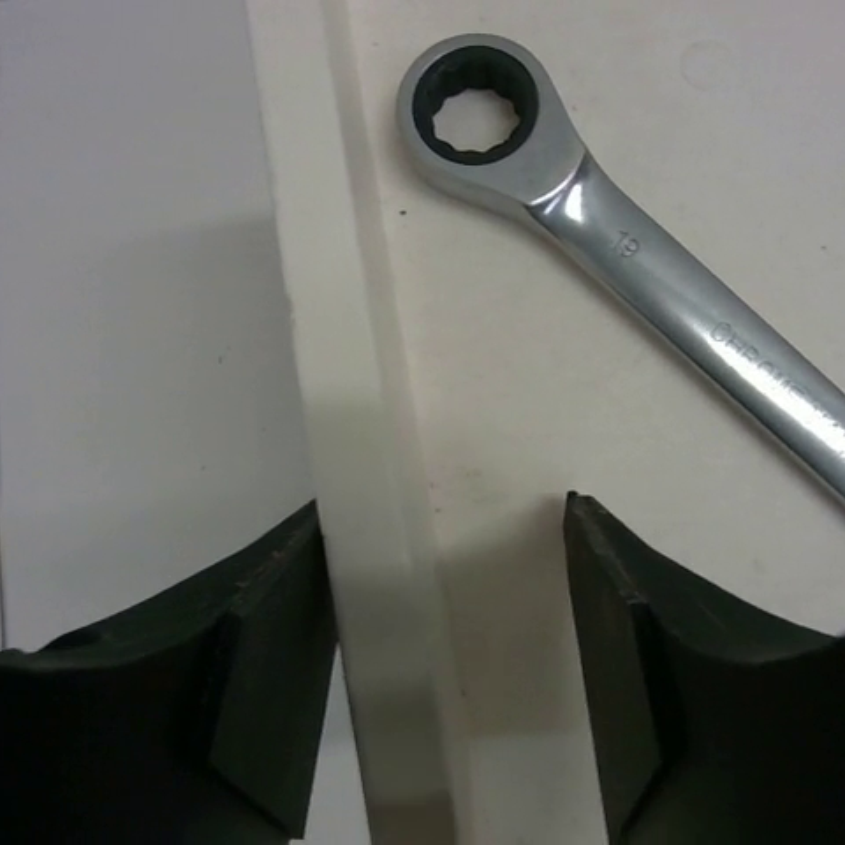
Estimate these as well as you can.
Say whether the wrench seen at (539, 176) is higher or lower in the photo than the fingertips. Higher.
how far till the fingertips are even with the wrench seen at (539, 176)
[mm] 66 mm.
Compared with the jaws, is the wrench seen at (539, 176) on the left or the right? Right.
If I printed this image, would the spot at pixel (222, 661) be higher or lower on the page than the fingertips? Lower.
